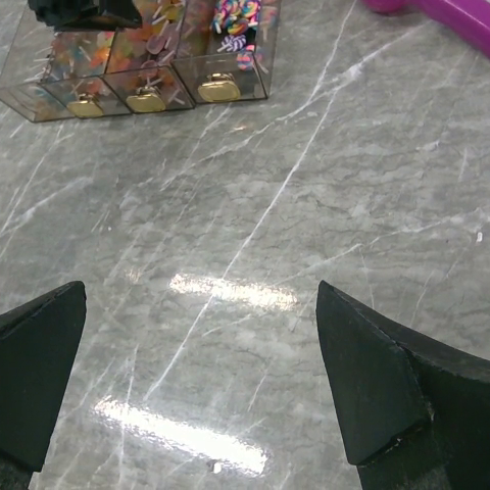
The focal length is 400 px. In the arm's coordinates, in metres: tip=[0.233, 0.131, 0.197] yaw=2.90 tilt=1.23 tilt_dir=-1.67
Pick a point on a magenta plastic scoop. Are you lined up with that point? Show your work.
Magenta plastic scoop: pixel (478, 20)
Where the gripper would land if lowered straight down: (301, 339)
Offset right in the picture ~ 0.160 m
Offset up in the picture ~ 0.235 m
Picture right, in the arm's axes = (cos(yaw), sin(yaw)) = (cos(2.90), sin(2.90)) = (-0.971, 0.239)
Picture up, in the arm's axes = (-sin(yaw), cos(yaw)) = (-0.239, -0.971)
Move = offset right * picture right + offset up * picture up = 0.160 * (-0.971, 0.239) + 0.235 * (-0.239, -0.971) = (-0.212, -0.190) m
Target = tip + move = (0.233, 0.131) + (-0.212, -0.190) = (0.021, -0.059) m
Length of the move = sqrt((-0.212)**2 + (-0.190)**2) = 0.285 m
Lined up (within 0.02 m)? 0.285 >= 0.02, so no
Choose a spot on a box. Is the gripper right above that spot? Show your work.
Box: pixel (222, 68)
Where the gripper would land if lowered straight down: (301, 339)
Offset right in the picture ~ -0.046 m
Offset up in the picture ~ 0.241 m
Picture right, in the arm's axes = (cos(yaw), sin(yaw)) = (cos(2.90), sin(2.90)) = (-0.971, 0.239)
Picture up, in the arm's axes = (-sin(yaw), cos(yaw)) = (-0.239, -0.971)
Move = offset right * picture right + offset up * picture up = -0.046 * (-0.971, 0.239) + 0.241 * (-0.239, -0.971) = (-0.013, -0.245) m
Target = tip + move = (0.233, 0.131) + (-0.013, -0.245) = (0.220, -0.114) m
Length of the move = sqrt((-0.013)**2 + (-0.245)**2) = 0.245 m
Lined up (within 0.02 m)? 0.245 >= 0.02, so no
